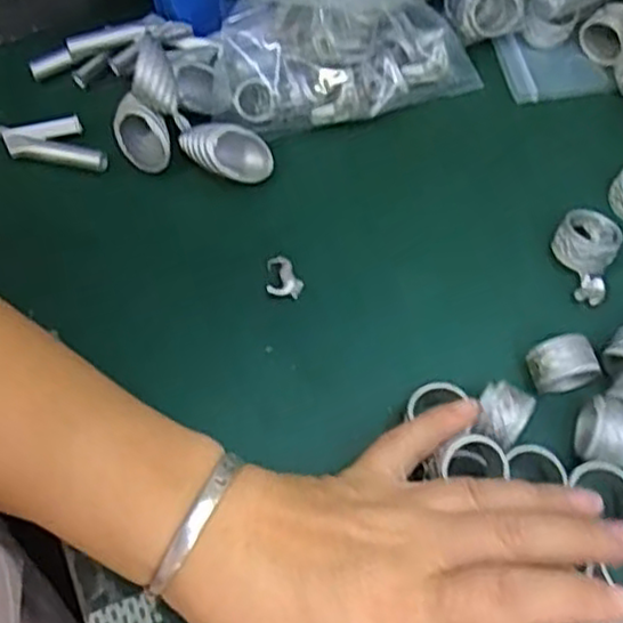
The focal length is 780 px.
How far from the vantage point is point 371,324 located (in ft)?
1.208

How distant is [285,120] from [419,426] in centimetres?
17.9

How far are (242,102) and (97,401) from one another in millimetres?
178

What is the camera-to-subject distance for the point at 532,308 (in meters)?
0.370

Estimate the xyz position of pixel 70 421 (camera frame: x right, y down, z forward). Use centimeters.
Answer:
(-8.5, 3.9, 27.4)

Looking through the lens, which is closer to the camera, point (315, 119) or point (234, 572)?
point (234, 572)

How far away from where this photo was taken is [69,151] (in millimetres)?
395

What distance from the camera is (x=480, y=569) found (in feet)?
0.865

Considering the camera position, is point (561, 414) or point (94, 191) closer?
point (561, 414)

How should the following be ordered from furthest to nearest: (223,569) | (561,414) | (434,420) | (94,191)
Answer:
1. (94,191)
2. (561,414)
3. (434,420)
4. (223,569)

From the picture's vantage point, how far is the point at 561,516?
0.939 feet

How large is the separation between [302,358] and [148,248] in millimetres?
97

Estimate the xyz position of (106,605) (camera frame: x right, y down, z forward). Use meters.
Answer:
(-0.082, 0.117, 0.314)

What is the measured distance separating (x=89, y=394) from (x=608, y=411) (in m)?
0.209

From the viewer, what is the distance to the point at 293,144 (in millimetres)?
402

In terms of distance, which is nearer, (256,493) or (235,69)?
(256,493)

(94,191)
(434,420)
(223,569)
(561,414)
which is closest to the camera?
(223,569)

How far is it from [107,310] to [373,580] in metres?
0.193

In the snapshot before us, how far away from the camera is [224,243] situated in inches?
14.86

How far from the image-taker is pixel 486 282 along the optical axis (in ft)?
1.233

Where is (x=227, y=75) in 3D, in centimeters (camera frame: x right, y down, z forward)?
(-4.4, -12.3, 40.1)

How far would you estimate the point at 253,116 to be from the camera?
39.4 cm

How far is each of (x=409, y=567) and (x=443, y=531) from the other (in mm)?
19
